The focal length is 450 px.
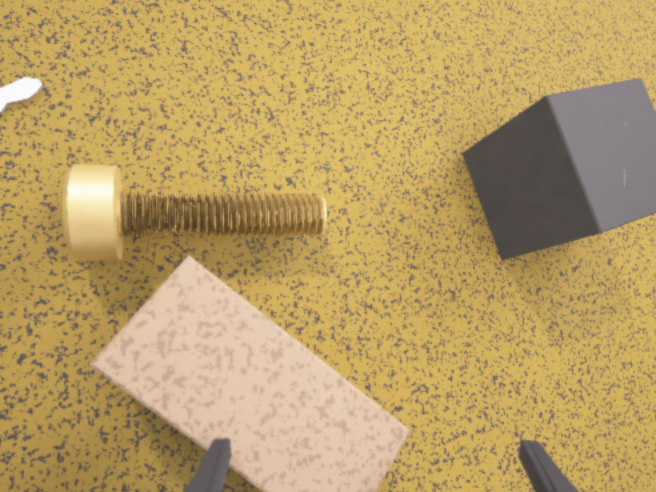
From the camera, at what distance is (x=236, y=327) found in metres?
0.122

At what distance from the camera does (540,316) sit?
0.211m

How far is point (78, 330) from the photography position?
15.2cm

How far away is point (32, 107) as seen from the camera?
162 mm

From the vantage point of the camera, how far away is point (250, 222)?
159mm

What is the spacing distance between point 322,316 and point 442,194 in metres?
0.081

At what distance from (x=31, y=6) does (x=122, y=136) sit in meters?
0.058

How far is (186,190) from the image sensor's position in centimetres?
17.3

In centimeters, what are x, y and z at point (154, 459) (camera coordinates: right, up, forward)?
(-5.8, -7.1, 15.0)

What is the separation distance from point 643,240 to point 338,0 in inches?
7.95

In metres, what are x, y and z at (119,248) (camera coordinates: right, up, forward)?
(-0.068, -0.001, 0.148)

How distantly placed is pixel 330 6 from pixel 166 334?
16.9 cm

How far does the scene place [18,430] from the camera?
0.462 ft

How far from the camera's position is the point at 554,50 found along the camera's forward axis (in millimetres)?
252
